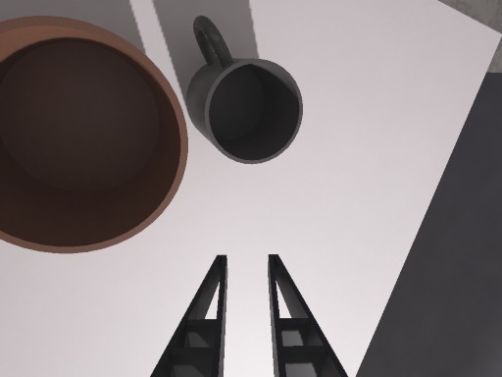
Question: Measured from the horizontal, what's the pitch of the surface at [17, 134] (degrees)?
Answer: 0 deg

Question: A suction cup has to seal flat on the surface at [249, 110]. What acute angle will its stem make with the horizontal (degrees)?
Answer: 90 deg

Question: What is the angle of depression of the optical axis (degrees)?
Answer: 63 deg

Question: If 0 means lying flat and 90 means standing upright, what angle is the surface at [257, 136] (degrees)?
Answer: 90 deg

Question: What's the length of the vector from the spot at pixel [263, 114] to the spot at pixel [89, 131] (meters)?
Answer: 0.15 meters

